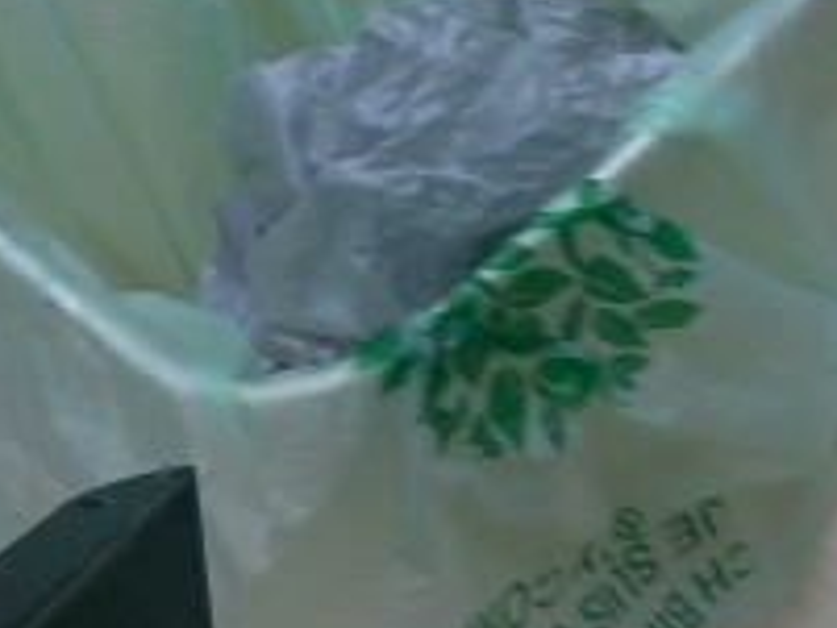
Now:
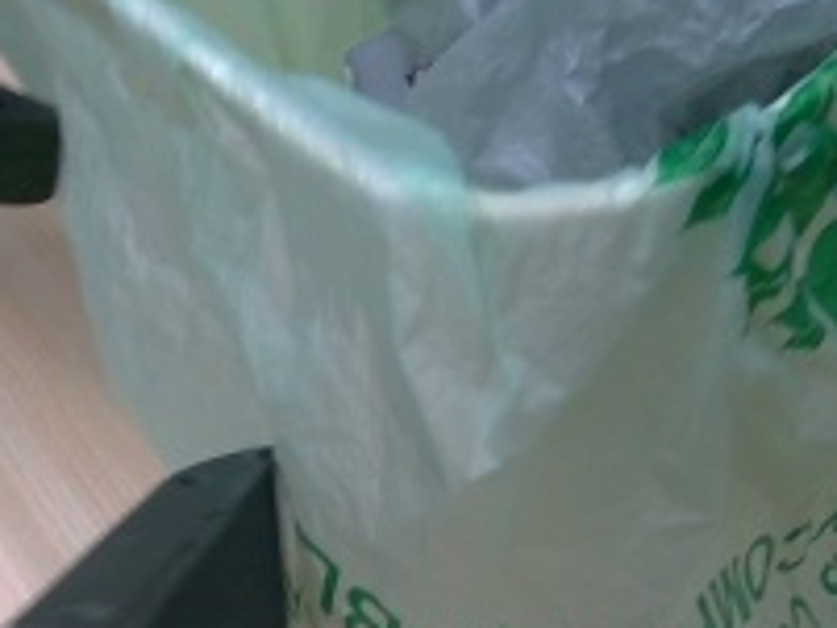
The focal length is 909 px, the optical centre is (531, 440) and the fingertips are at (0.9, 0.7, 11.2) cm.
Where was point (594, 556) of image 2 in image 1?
[358, 613]
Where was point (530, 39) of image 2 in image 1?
[324, 226]
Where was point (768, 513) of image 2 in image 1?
[511, 568]
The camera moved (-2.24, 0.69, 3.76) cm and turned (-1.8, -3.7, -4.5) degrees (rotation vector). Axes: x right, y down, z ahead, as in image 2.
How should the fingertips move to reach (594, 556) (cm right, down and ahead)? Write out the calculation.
Match in image 1: (358, 613)
Lens distortion: small
With the camera's turn undone = (358, 613) rotated by (1.8, 3.7, 4.5) degrees = (407, 570)
Disparity in x = 407 - 594 = -187 px
Pixels from centre = 407 - 531 = -124 px
Depth = (focal length * move right - pixels from centre * move ahead) / disparity = (909 * (-2.24) - (-124) * 3.76) / (-187) = (-2036.16 - (-466.24)) / (-187) = -1569.92 / (-187) = 8.4 cm
Right of the camera = (x - centre x) * depth / focal length = (594 - 531) * 8.4 / 909 = 0.6 cm
Down from the camera = (y - centre y) * depth / focal length = (556 - 440) * 8.4 / 909 = 1.1 cm
Offset = (right, down, depth) - fingertips = (0.6, 1.1, 8.4) - (0.9, 0.7, 11.2) = (-0.3, 0.4, -2.8) cm
Would closing now pinch that exact spot? maybe
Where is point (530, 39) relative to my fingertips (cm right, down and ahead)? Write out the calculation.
Match in image 1: (324, 226)
Lens distortion: small
With the camera's turn undone = (324, 226) rotated by (1.8, 3.7, 4.5) degrees = (402, 185)
Disparity in y = 185 - 39 = 146 px
Pixels from centre = 185 - 440 = -255 px
Depth = (focal length * move down - pixels from centre * move ahead) / disparity = (909 * 0.69 - (-255) * 3.76) / 146 = (627.21 - (-958.8)) / 146 = 1586.01 / 146 = 10.9 cm
Right of the camera = (x - centre x) * depth / focal length = (530 - 531) * 10.9 / 909 = 0.0 cm
Down from the camera = (y - centre y) * depth / focal length = (39 - 440) * 10.9 / 909 = -4.8 cm
Offset = (right, down, depth) - fingertips = (0.0, -4.8, 10.9) - (0.9, 0.7, 11.2) = (-0.9, -5.5, -0.3) cm
Would closing now pinch that exact spot? no
